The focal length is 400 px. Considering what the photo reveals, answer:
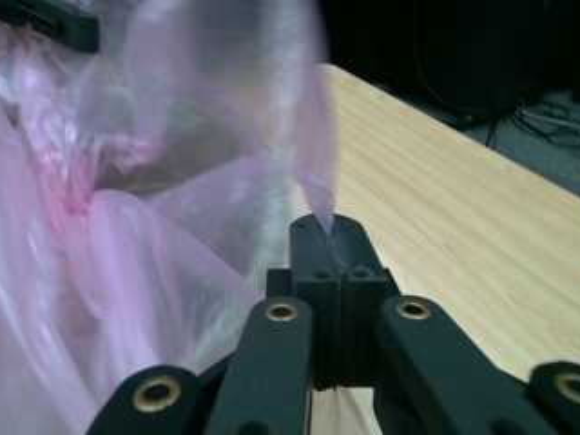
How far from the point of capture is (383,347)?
0.069m

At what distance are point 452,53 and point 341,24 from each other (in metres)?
0.449

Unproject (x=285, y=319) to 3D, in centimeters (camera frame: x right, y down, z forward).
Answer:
(-0.1, 1.8, 6.8)

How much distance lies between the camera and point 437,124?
1.857 ft

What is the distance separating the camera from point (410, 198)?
45.1 cm

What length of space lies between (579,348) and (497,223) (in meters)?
0.144

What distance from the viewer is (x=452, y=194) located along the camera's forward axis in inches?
17.90

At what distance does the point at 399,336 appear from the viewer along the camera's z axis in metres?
0.063

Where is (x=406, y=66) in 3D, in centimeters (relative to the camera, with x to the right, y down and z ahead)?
(48.9, -63.3, 164.2)

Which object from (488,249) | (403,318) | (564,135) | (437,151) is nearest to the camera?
(403,318)

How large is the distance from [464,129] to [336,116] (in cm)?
135.8

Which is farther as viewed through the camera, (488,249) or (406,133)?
(406,133)

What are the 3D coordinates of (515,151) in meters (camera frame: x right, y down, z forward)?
(0.932, -0.273, 1.619)

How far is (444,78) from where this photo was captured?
161.3 centimetres

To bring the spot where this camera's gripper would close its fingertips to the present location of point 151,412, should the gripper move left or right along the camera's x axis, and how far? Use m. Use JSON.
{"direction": "left", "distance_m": 0.027}

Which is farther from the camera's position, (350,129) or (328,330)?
(350,129)

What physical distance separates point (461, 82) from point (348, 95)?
3.894 feet

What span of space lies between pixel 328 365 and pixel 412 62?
5.749 feet

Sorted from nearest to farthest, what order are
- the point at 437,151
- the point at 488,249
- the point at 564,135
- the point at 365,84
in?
1. the point at 488,249
2. the point at 437,151
3. the point at 365,84
4. the point at 564,135

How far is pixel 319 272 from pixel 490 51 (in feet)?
5.610

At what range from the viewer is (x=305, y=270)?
0.271 feet

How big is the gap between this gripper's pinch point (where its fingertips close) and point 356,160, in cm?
40.9

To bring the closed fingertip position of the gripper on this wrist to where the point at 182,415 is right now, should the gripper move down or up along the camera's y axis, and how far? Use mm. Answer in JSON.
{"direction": "down", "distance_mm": 19}

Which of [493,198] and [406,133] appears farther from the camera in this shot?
[406,133]

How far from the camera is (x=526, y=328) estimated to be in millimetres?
330

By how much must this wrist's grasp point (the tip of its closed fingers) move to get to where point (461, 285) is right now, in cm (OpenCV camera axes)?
(15.0, 5.6, 25.1)

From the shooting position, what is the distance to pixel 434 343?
6.1 centimetres
